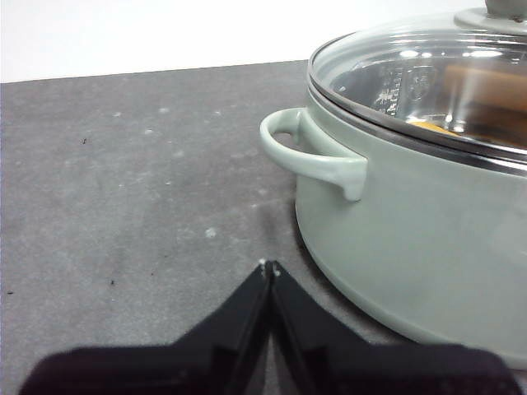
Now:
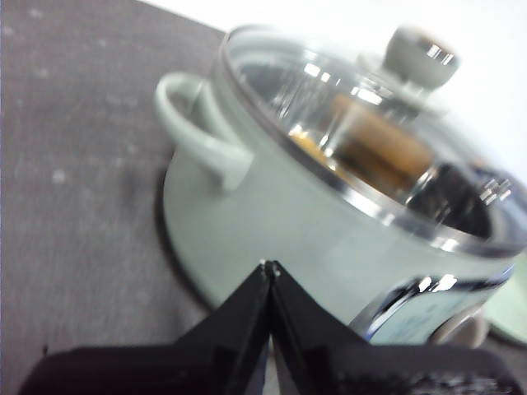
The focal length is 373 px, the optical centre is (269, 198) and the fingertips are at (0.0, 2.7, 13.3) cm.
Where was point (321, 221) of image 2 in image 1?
[472, 203]
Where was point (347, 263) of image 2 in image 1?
[522, 240]
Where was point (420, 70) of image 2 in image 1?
out of view
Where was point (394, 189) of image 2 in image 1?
out of view
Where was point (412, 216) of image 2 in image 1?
out of view
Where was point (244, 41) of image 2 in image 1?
[329, 57]
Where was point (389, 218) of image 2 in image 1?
out of view
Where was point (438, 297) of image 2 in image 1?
out of view
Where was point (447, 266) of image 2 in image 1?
out of view
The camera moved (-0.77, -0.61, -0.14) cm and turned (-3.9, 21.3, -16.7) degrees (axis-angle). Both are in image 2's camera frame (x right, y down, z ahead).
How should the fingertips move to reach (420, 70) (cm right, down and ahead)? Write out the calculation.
Same point in image 1: out of view, so can't triangulate
Depth by eye ≈ 22.6 cm
Right of the camera ≈ 9.0 cm
Down from the camera ≈ -7.7 cm
From the fingertips = (right, down, depth) - fingertips = (9.0, -7.7, 22.6) - (0.0, 2.7, 13.3) = (9.0, -10.4, 9.3) cm
Between the fingers? no
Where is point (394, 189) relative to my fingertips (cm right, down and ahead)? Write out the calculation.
Same point in image 1: out of view, so can't triangulate
Depth by eye ≈ 32.7 cm
Right of the camera = (x - centre x) · depth / focal length = (394 - 269) · 32.7 / 373 = 11.0 cm
Down from the camera = (y - centre y) · depth / focal length = (189 - 198) · 32.7 / 373 = -0.8 cm
From the fingertips = (right, down, depth) - fingertips = (11.0, -0.8, 32.7) - (0.0, 2.7, 13.3) = (11.0, -3.5, 19.4) cm
Between the fingers? no
